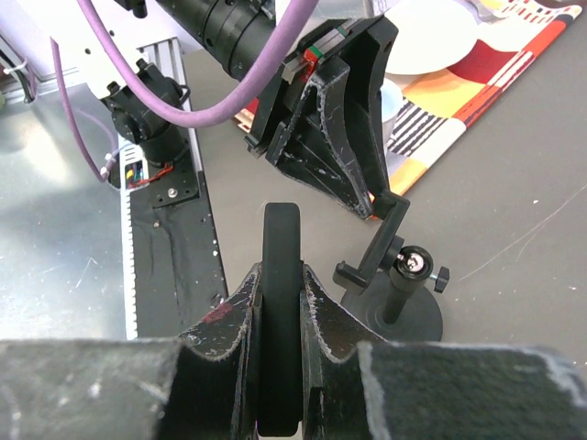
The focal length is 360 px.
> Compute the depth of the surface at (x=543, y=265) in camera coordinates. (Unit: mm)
409
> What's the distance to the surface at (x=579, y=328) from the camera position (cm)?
37.2
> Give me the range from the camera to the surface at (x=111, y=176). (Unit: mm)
564
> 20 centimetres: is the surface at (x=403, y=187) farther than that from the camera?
Yes.
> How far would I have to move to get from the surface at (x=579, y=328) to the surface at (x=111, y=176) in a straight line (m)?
0.644
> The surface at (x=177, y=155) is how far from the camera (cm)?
54.6
